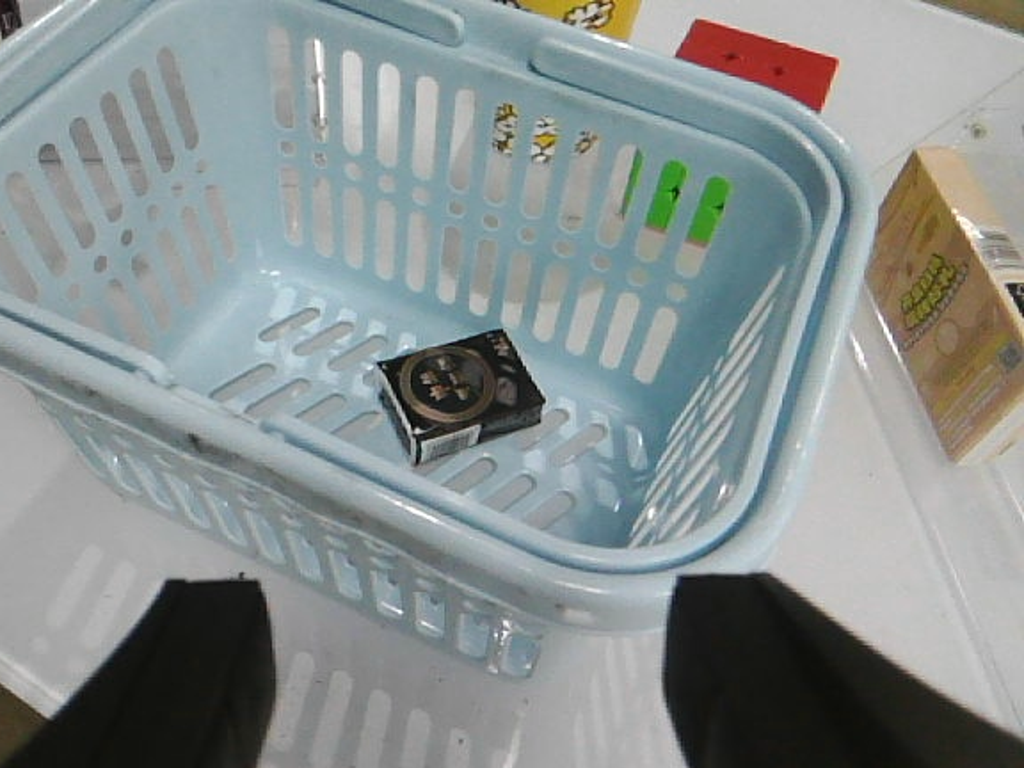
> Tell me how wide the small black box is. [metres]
0.074m
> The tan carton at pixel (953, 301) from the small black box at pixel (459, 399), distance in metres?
0.259m
